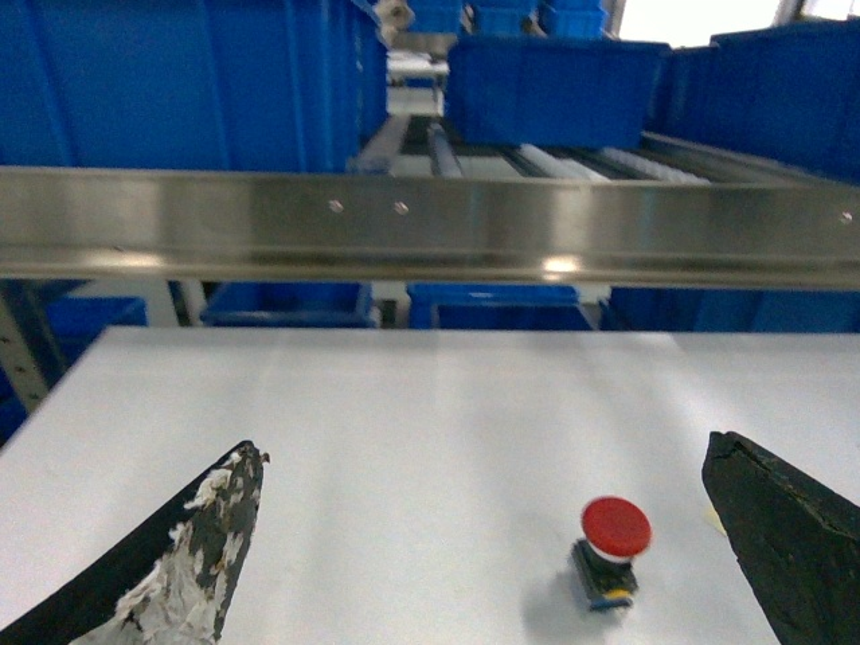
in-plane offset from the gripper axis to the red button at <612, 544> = Right 81 millimeters / down 174 millimeters.
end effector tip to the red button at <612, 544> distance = 225 millimeters.
